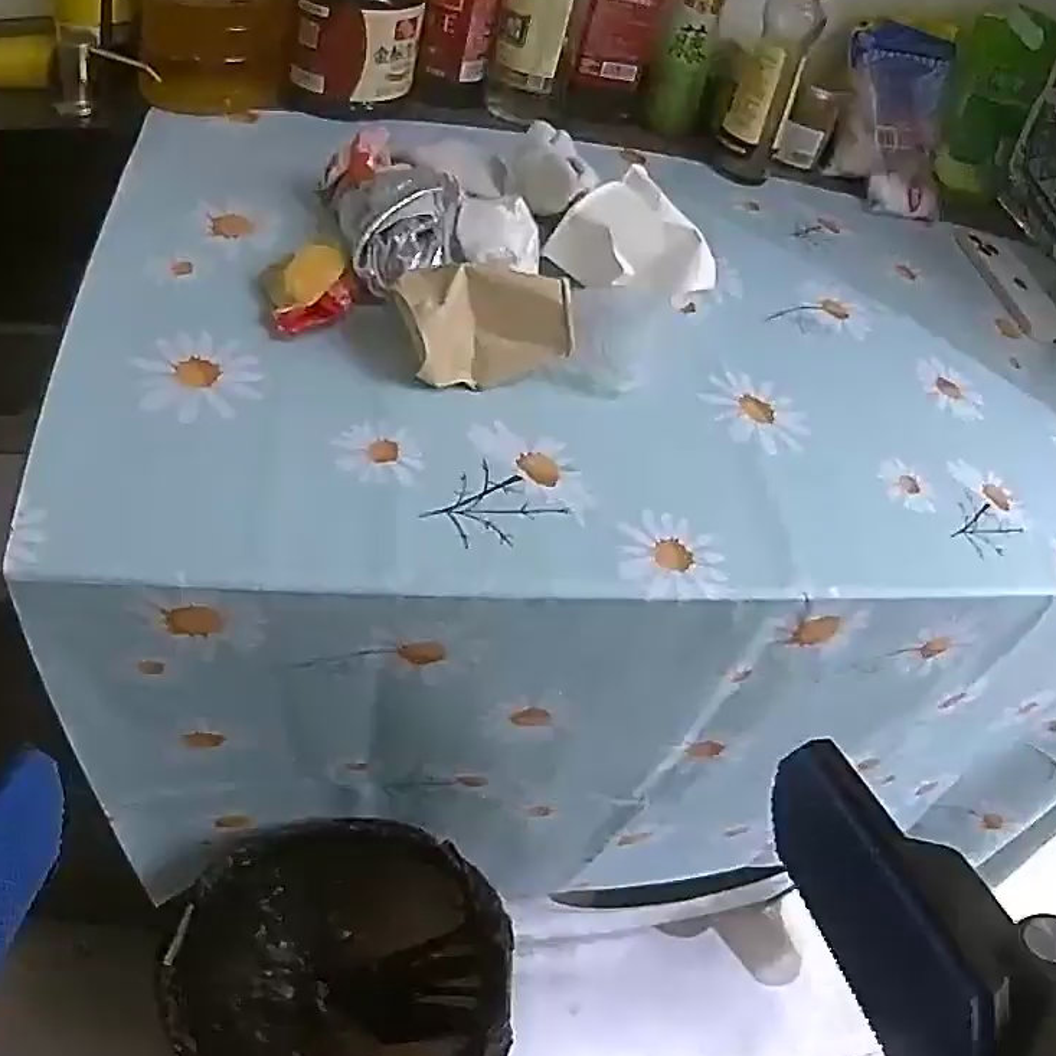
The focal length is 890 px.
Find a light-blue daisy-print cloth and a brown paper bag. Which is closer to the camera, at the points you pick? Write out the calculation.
Light-blue daisy-print cloth: at (543, 618), depth ≈ 39.9 cm
Brown paper bag: at (487, 324), depth ≈ 44.0 cm
Depths: 39.9 < 44.0
Closer: light-blue daisy-print cloth
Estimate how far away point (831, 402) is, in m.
0.51
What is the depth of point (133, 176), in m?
0.55
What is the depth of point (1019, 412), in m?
0.55
